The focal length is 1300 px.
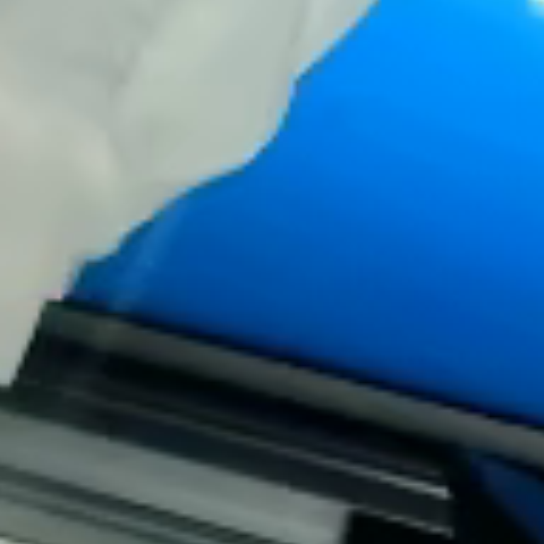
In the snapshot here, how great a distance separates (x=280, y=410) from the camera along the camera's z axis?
1.244 ft

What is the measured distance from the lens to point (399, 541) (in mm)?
396

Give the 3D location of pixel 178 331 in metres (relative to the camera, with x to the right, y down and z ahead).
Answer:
(-0.027, 0.017, 0.375)

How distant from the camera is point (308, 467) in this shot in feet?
1.27

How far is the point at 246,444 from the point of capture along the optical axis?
15.22 inches

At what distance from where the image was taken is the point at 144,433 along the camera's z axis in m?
0.39

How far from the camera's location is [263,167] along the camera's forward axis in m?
0.34

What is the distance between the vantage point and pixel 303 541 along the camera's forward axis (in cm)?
40.2

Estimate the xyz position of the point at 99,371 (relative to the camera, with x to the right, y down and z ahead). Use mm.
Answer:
(-51, 29, 381)

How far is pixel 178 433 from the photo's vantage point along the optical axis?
38.9 centimetres

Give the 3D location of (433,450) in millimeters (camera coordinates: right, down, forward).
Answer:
(46, 51, 378)

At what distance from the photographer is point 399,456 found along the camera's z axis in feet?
1.25
